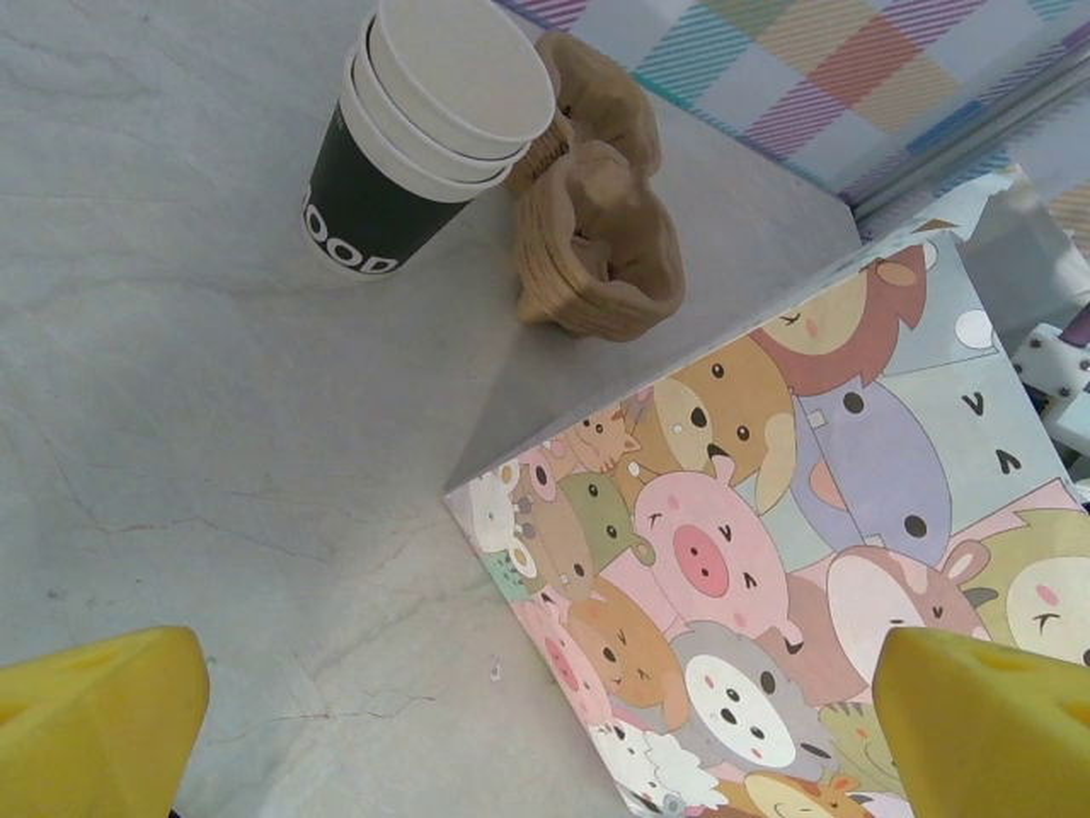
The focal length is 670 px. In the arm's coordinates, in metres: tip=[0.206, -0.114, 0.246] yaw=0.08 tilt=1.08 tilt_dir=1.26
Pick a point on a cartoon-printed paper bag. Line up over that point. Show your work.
Cartoon-printed paper bag: pixel (709, 553)
Where the gripper would land: (192, 738)
Offset right in the picture ≈ 0.124 m
Offset up in the picture ≈ 0.056 m
Picture right, in the arm's axes = (cos(yaw), sin(yaw)) = (cos(0.08), sin(0.08)) = (0.997, 0.080)
Picture up, in the arm's axes = (-sin(yaw), cos(yaw)) = (-0.080, 0.997)
Move = offset right · picture right + offset up · picture up = 0.124 · (0.997, 0.080) + 0.056 · (-0.080, 0.997) = (0.119, 0.066) m
Goal = tip + move = (0.206, -0.114) + (0.119, 0.066) = (0.325, -0.048) m
Length of the move = √(0.119² + 0.066²) = 0.136 m
Lined up already (within 0.02 m)? 0.136 ≥ 0.02, so no
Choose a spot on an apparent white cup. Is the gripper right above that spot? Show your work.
Apparent white cup: pixel (460, 69)
Where the gripper would land: (192, 738)
Offset right in the picture ≈ 0.019 m
Offset up in the picture ≈ 0.248 m
Picture right, in the arm's axes = (cos(yaw), sin(yaw)) = (cos(0.08), sin(0.08)) = (0.997, 0.080)
Picture up, in the arm's axes = (-sin(yaw), cos(yaw)) = (-0.080, 0.997)
Move = offset right · picture right + offset up · picture up = 0.019 · (0.997, 0.080) + 0.248 · (-0.080, 0.997) = (-0.001, 0.249) m
Goal = tip + move = (0.206, -0.114) + (-0.001, 0.249) = (0.205, 0.135) m
Length of the move = √((-0.001)² + 0.249²) = 0.249 m
Lined up (within 0.02 m)? 0.249 ≥ 0.02, so no
